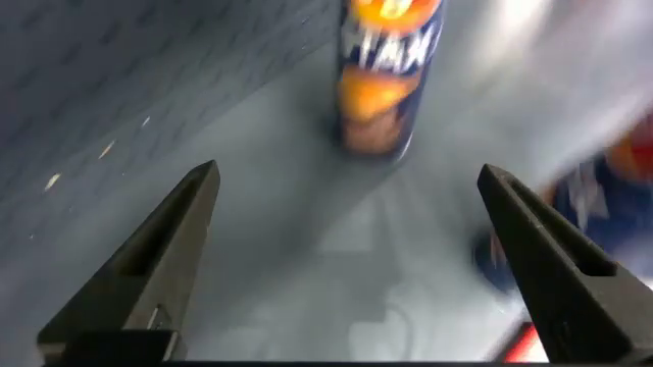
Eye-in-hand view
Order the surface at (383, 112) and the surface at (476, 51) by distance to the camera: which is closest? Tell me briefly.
The surface at (383, 112) is in front.
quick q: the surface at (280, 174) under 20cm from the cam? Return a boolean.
false
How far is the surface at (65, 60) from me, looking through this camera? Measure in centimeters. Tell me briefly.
Around 21.0cm.
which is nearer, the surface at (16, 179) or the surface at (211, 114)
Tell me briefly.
The surface at (16, 179) is closer.
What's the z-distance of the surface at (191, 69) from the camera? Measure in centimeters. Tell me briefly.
It's about 27.4cm away.
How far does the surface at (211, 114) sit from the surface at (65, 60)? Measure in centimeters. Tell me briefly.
About 11.8cm apart.
